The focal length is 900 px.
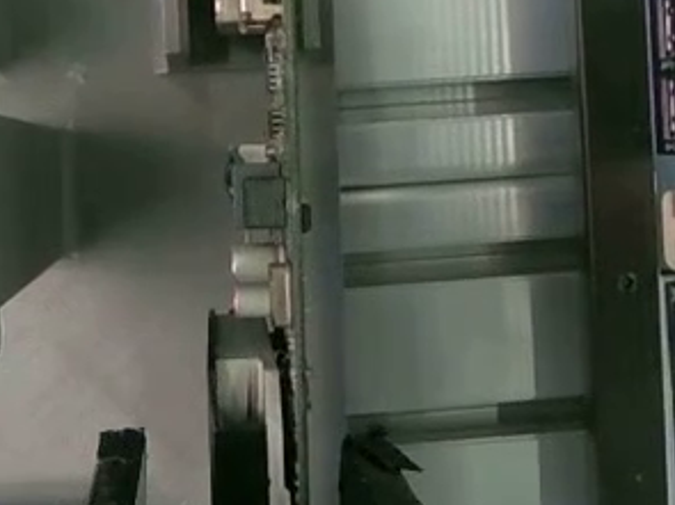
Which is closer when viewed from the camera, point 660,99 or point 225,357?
point 225,357

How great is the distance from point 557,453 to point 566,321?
0.108 feet

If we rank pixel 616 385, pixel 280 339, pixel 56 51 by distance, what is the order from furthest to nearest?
1. pixel 616 385
2. pixel 56 51
3. pixel 280 339

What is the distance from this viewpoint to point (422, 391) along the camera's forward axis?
0.230 meters

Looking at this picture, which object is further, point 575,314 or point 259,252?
point 575,314

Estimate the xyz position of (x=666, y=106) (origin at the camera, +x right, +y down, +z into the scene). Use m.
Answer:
(0.072, -0.033, 0.207)

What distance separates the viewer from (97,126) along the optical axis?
205 mm

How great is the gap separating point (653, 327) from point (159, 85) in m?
0.127

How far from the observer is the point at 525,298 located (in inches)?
9.10

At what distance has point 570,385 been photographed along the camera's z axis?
0.235 metres

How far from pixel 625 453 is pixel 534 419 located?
22mm

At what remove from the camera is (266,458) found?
0.141 metres

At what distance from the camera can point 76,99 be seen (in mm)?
203

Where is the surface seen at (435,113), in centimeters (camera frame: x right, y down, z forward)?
(2.3, -3.4, 22.3)

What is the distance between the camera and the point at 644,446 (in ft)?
0.734

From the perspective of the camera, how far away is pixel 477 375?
232mm

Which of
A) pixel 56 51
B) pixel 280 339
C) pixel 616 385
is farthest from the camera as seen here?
pixel 616 385

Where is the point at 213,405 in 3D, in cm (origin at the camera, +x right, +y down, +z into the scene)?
(-2.0, 2.4, 14.5)

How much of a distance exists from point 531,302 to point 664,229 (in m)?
0.036

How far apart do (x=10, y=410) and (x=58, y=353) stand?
1.8 cm

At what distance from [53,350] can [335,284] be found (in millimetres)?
69

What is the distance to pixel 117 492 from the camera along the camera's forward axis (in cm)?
12.0

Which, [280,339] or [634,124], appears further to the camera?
[634,124]
